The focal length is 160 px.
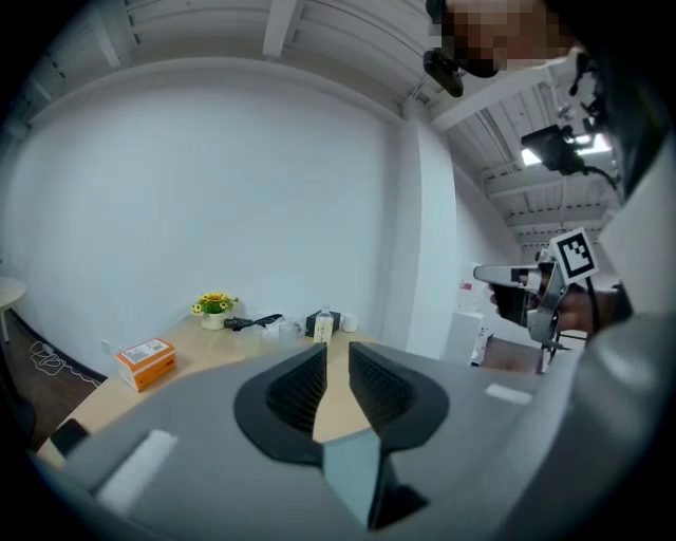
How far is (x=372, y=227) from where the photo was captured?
1.15 m

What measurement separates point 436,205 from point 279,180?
1162 millimetres

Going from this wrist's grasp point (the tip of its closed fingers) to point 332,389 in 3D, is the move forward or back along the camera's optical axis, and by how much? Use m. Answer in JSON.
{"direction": "forward", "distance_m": 0.292}

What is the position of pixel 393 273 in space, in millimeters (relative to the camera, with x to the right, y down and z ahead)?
(436, 49, 1194)

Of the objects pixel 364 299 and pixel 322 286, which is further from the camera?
pixel 364 299

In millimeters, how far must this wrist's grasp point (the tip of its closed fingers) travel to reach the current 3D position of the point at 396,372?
54

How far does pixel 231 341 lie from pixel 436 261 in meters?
1.34

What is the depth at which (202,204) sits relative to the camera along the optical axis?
2.345 feet

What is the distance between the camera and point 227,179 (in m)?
0.76

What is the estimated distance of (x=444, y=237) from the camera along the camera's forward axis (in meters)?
1.12

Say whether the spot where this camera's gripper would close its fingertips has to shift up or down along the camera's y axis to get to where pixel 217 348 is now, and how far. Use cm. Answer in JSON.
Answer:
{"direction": "down", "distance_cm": 25.8}

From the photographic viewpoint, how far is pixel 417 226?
1.05 metres

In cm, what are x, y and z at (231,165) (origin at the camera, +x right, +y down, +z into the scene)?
(-63.5, -61.4, 76.3)

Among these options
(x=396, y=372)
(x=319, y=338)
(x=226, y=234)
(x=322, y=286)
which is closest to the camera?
(x=396, y=372)

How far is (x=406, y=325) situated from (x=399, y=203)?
95.8 centimetres

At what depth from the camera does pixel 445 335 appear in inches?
44.87

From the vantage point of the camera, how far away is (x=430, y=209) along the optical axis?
3.482ft

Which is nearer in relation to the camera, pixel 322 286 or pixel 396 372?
pixel 396 372

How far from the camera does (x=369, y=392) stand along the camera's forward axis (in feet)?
0.26

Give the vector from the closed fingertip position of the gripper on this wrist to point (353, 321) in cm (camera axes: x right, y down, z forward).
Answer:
(8.5, 26.4, 77.8)

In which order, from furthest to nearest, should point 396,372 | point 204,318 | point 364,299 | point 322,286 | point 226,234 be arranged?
point 364,299, point 322,286, point 226,234, point 204,318, point 396,372

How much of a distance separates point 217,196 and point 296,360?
1049mm

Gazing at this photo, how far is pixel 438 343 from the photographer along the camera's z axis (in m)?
1.11

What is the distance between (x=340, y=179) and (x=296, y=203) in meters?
0.37

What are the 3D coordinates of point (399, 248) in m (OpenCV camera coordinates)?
(0.480, -0.138, 1.169)

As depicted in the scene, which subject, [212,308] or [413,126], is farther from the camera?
[413,126]

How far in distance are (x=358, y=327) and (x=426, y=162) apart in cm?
141.8
